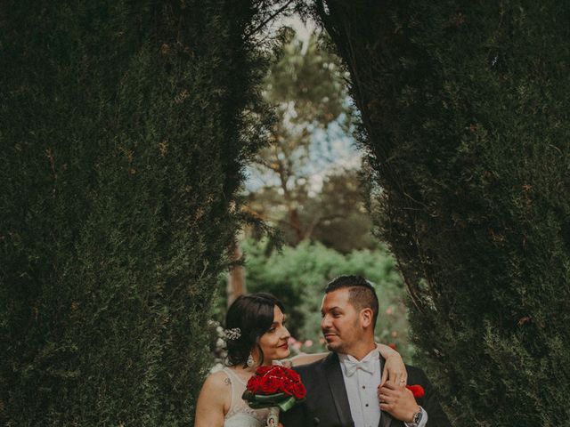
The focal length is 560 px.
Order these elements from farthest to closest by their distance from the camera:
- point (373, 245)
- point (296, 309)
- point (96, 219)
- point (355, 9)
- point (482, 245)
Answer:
point (373, 245) → point (296, 309) → point (355, 9) → point (482, 245) → point (96, 219)

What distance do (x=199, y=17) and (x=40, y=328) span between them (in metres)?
2.34

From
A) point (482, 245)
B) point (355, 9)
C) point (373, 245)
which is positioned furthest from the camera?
point (373, 245)

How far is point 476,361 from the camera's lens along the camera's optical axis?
12.9 ft

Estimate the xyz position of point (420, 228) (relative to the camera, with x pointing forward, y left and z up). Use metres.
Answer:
(4.48, -1.09, -0.12)

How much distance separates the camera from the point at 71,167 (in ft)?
10.5

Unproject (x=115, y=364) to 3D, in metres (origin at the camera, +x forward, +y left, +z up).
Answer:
(3.22, 0.98, -0.87)

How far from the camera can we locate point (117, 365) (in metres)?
3.23

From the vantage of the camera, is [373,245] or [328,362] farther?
[373,245]

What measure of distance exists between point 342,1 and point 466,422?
134 inches

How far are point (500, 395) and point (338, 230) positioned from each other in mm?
23425

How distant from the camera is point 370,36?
464cm

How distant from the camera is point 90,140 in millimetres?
3301

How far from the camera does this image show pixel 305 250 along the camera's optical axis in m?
16.1

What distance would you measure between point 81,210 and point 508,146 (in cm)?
271

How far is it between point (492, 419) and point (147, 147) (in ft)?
9.65

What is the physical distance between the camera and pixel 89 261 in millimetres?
3131

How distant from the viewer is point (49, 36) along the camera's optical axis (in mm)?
3322

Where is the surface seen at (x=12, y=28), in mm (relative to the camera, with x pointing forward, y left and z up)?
(3301, 1610, 1093)

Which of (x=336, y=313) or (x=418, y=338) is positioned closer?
(x=336, y=313)

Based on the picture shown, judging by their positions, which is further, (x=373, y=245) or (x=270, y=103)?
(x=373, y=245)

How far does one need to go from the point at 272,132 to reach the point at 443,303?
7.27ft

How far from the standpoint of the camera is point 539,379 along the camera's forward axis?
3506mm
